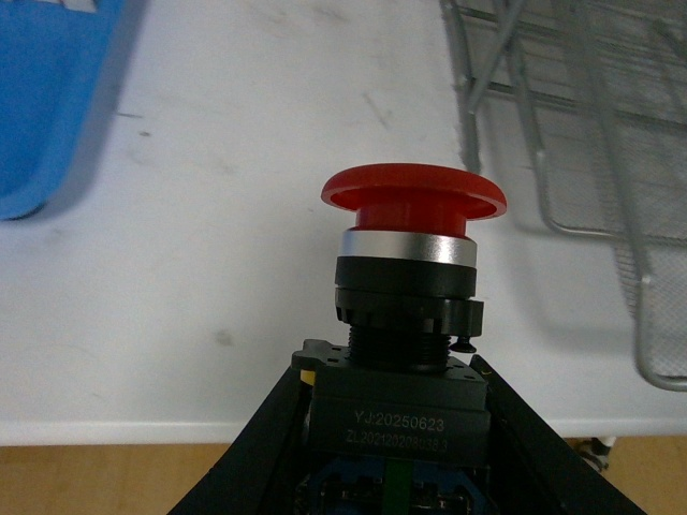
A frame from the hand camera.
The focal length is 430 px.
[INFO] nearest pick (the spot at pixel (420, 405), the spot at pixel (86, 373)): spot at pixel (420, 405)
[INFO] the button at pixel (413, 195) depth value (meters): 0.079
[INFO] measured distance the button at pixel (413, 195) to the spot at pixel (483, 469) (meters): 0.050
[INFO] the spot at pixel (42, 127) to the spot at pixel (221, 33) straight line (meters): 0.154
